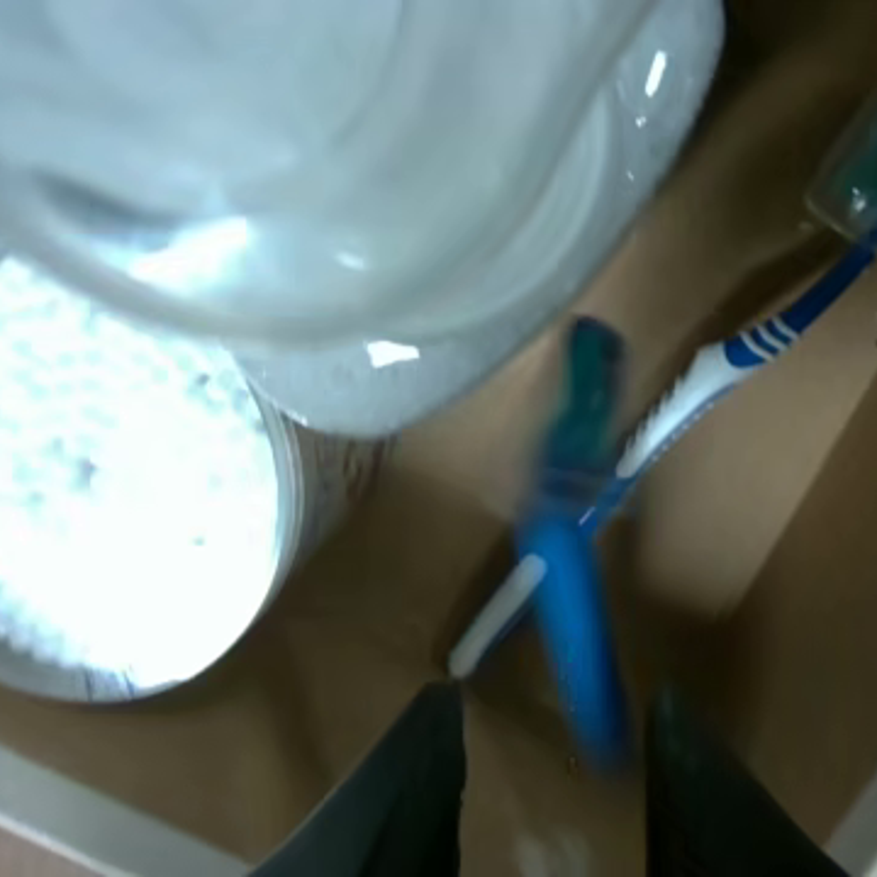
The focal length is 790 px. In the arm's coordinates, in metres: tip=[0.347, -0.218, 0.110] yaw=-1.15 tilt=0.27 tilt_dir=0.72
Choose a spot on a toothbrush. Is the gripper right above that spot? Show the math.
Toothbrush: pixel (729, 361)
Where the gripper would land: (591, 492)
Error right in the picture ≈ 0.032 m
Error up in the picture ≈ 0.034 m
Picture right, in the arm's axes = (cos(yaw), sin(yaw)) = (cos(-1.15), sin(-1.15)) = (0.408, -0.913)
Picture up, in the arm's axes = (-sin(yaw), cos(yaw)) = (0.913, 0.408)
Move = error right · picture right + error up · picture up = 0.032 · (0.408, -0.913) + 0.034 · (0.913, 0.408) = (0.044, -0.015) m
New position = tip + move = (0.347, -0.218) + (0.044, -0.015) = (0.391, -0.233) m
Distance to move = √(0.044² + (-0.015)²) = 0.046 m
Lined up (within 0.02 m)? 0.046 ≥ 0.02, so no
